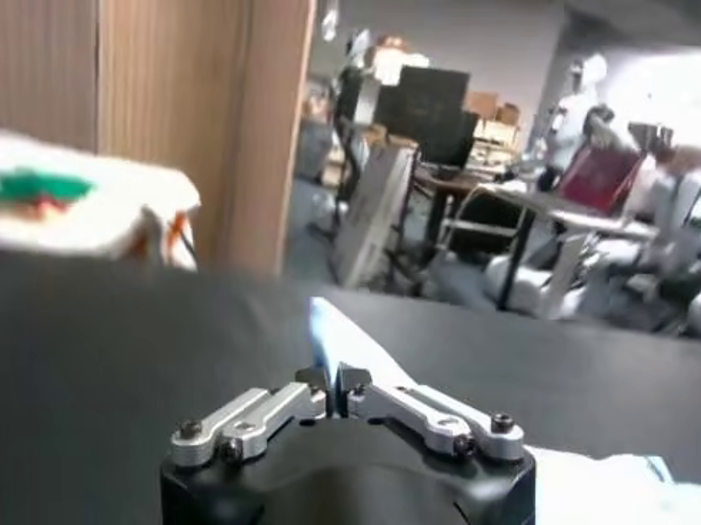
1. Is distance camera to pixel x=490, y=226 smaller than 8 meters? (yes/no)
Yes.
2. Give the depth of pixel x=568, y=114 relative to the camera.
Pixel x=568, y=114 sits about 277.8 centimeters away.
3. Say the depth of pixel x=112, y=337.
The depth is 38.4 centimeters.
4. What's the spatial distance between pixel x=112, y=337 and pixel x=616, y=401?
About 46.5 centimeters.
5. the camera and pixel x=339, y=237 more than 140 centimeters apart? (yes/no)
Yes.
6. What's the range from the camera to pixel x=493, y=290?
The depth is 314.6 centimeters.
